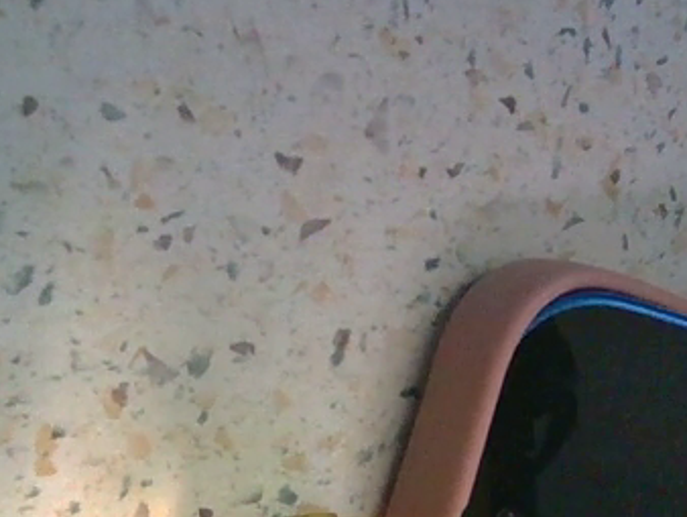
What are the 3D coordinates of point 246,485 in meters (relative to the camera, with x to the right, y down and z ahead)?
(-0.011, 0.025, 0.086)

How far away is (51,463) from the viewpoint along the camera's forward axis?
7.3 centimetres

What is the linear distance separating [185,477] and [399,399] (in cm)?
2.8

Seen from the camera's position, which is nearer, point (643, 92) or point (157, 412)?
point (157, 412)

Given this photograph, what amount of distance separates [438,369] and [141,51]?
0.048 m

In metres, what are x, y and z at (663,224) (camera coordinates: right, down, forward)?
(0.047, -0.005, 0.118)

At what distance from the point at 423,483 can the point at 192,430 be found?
28 mm

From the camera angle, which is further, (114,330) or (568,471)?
(568,471)

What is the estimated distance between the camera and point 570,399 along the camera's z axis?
9.6cm

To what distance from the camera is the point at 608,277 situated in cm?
9.6

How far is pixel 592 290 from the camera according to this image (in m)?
0.095

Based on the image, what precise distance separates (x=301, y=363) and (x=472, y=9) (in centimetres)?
4.4

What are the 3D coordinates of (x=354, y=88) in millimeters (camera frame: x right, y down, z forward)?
(1, -18, 84)

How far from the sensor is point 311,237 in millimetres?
84

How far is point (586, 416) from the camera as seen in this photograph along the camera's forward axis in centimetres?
9.7

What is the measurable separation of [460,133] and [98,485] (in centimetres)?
5.5

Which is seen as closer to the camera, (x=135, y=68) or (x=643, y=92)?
(x=135, y=68)

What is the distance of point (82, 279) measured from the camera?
71 millimetres

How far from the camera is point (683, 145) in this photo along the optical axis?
0.117 m

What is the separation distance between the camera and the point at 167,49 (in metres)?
0.072
